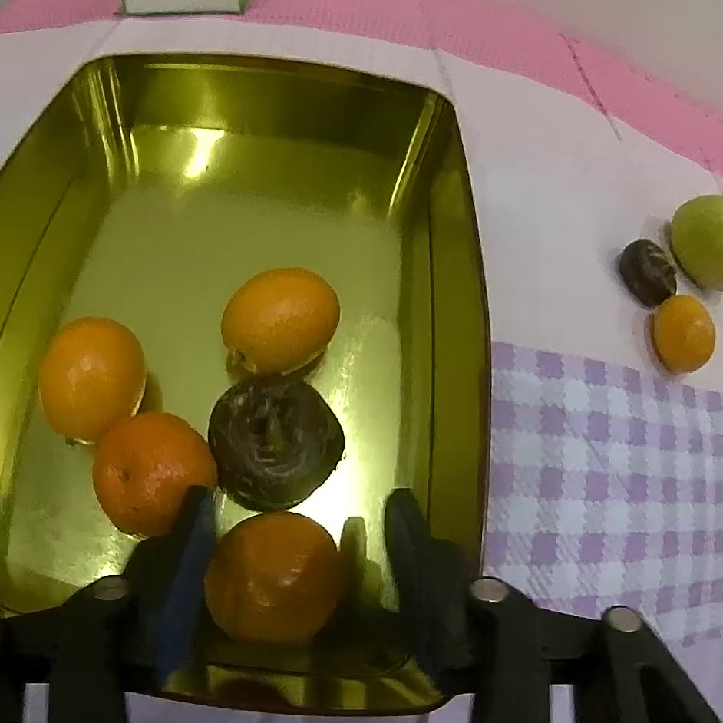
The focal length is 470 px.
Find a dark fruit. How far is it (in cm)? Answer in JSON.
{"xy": [276, 444], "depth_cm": 13.6}
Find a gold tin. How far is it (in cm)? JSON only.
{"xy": [449, 394], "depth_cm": 15.3}
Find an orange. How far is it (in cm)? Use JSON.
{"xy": [274, 576], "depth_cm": 10.9}
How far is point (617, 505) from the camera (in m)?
0.162
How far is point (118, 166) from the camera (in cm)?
20.4
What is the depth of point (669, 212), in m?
0.244
